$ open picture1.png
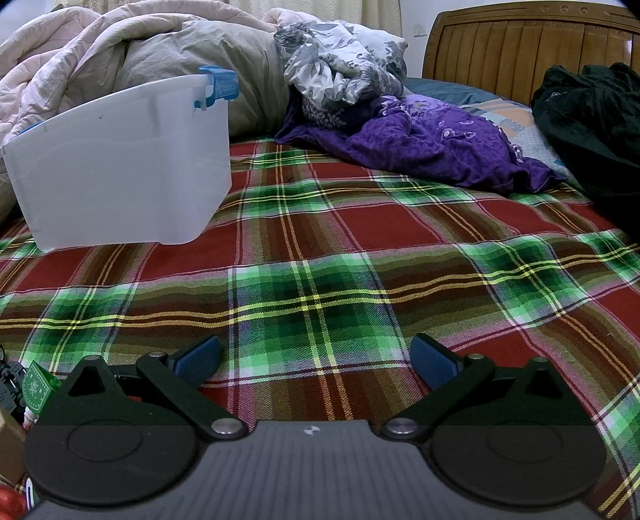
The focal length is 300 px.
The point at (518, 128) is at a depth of 17.9 in.
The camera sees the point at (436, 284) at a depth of 7.0 in.
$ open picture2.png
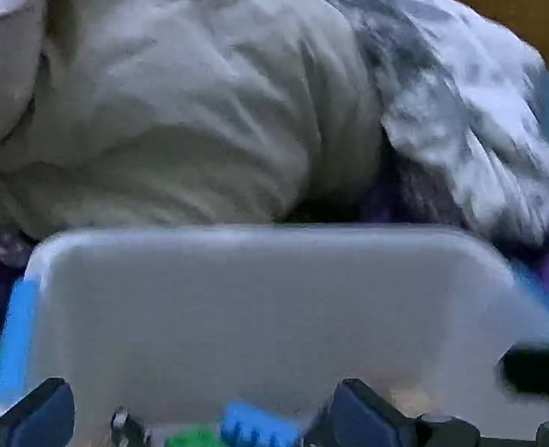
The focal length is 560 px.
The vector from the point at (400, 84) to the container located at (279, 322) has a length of 12.0 in.
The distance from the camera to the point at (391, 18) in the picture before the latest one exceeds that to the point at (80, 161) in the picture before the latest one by 51.6 in.
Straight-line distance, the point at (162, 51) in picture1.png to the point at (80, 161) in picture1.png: 14.1 in.
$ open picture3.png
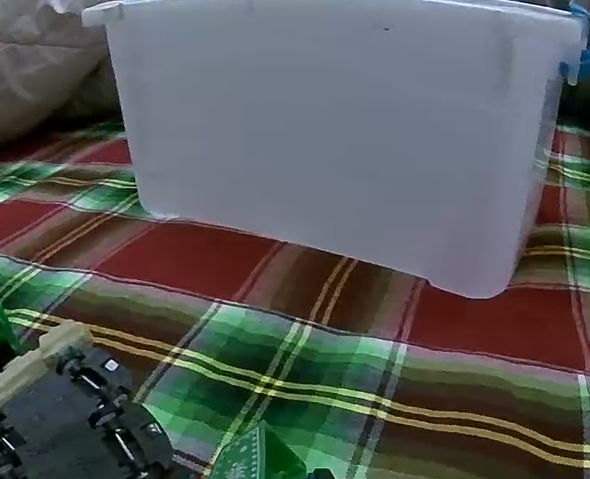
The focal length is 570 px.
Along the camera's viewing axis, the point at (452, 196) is 10.0 in out.
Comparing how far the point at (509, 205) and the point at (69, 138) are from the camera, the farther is the point at (69, 138).
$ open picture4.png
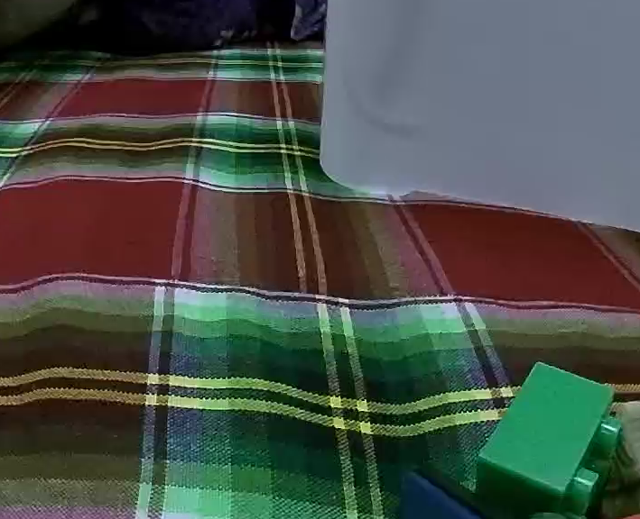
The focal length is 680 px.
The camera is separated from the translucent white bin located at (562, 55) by 9.5 in.
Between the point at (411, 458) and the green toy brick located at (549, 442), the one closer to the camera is the green toy brick located at (549, 442).
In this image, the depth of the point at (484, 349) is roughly 7.5 in.
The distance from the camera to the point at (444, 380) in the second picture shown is 14.4 in.
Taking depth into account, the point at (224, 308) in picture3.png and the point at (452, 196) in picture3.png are 4.6 in apart.
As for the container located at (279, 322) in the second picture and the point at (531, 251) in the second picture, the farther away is the point at (531, 251) in the second picture.
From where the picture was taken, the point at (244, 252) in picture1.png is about 8.5 in away.
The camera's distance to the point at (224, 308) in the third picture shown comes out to 10.1 in.
